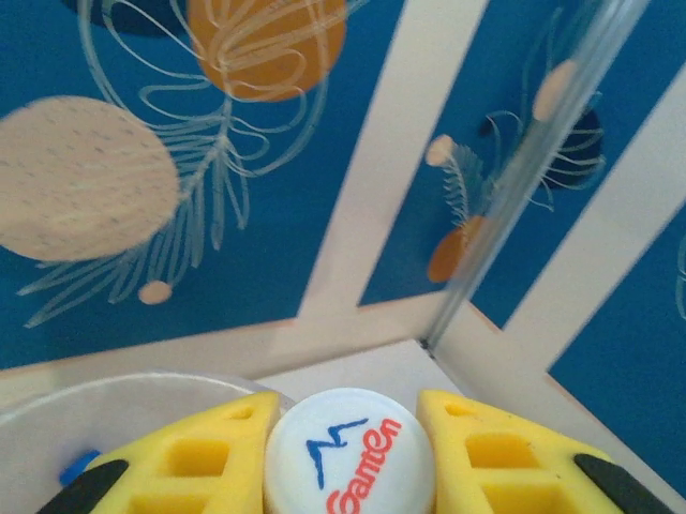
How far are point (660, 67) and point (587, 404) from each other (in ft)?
1.80

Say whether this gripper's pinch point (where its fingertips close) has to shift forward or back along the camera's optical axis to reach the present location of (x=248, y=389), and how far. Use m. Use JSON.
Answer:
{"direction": "forward", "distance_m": 0.243}

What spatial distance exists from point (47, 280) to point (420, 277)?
60.7 centimetres

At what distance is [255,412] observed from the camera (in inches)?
3.14

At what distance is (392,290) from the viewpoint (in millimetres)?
801

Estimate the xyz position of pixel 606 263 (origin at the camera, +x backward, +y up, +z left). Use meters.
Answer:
(-0.695, -0.013, -0.436)

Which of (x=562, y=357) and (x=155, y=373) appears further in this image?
(x=562, y=357)

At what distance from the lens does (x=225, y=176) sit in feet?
1.54

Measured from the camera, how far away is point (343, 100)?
19.38 inches

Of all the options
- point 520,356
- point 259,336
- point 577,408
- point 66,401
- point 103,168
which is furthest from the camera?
point 520,356

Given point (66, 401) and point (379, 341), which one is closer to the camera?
point (66, 401)

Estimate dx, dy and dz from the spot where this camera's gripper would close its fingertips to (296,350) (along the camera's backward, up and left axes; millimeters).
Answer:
(-654, -132, 85)

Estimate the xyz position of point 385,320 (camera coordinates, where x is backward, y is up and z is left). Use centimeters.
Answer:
(-85.2, -13.0, -8.4)

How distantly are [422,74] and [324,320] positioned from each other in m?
0.42

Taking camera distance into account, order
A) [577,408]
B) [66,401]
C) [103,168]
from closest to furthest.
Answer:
[66,401]
[103,168]
[577,408]

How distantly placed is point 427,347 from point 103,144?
0.80m

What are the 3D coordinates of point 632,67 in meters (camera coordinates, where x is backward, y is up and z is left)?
(-0.644, 0.291, -0.446)

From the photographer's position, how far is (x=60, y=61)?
1.083ft

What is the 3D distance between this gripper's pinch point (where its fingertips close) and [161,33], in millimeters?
380

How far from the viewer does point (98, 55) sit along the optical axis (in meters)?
0.34

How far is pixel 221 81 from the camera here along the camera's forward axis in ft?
1.33

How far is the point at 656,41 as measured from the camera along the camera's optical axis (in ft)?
2.03

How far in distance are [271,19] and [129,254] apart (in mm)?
286

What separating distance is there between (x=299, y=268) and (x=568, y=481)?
1.883 ft

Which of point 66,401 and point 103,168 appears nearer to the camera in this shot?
point 66,401

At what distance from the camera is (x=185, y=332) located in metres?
0.58

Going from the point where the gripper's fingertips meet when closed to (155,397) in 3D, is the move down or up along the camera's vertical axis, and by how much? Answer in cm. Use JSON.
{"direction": "down", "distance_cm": 7.6}
